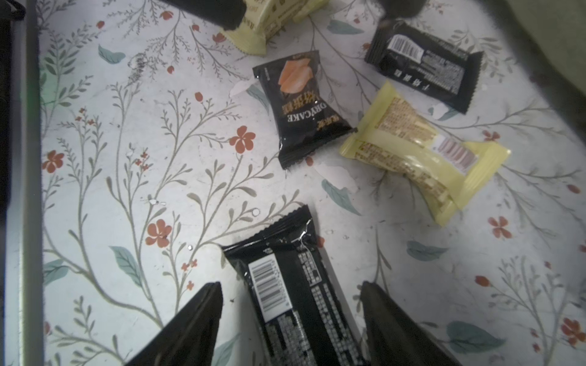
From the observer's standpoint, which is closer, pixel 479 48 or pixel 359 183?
pixel 359 183

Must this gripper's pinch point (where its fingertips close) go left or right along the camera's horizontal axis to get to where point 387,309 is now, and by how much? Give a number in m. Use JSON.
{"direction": "right", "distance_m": 0.035}

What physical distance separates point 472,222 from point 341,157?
9.3cm

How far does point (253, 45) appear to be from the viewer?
0.17m

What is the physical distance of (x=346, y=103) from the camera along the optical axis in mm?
162

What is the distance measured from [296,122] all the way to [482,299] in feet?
0.49

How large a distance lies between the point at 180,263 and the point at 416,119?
6.37 inches

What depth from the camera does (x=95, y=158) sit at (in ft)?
0.47

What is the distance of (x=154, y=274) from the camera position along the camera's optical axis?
120 mm

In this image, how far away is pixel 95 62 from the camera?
17.0 centimetres

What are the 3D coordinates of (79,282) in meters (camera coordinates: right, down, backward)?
(-0.121, 0.055, -0.118)

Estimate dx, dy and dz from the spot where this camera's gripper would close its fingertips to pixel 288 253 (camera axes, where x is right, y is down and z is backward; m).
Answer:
(-0.002, -0.011, -0.024)

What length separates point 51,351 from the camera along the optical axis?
0.352ft

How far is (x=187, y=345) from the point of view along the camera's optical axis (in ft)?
0.23

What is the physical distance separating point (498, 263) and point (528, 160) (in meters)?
0.08

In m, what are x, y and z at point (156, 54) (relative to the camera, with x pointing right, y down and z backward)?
(-0.114, -0.099, -0.174)

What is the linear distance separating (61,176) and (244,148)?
0.405ft

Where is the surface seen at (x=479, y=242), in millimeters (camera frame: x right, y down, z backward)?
(120, 37, -130)

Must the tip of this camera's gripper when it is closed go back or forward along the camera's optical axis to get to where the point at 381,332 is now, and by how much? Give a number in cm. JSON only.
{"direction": "back", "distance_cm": 1.7}

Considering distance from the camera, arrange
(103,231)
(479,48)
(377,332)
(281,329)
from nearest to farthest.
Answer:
(377,332) → (281,329) → (103,231) → (479,48)

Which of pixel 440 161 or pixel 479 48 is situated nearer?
pixel 440 161

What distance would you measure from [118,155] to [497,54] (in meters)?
0.32

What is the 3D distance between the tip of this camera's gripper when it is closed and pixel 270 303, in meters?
0.02

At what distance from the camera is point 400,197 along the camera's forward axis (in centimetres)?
13.8

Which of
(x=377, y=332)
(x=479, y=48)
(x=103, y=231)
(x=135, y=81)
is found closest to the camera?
(x=377, y=332)

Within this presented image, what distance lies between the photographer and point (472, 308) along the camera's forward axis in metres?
0.12

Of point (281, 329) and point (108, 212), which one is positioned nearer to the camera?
point (281, 329)
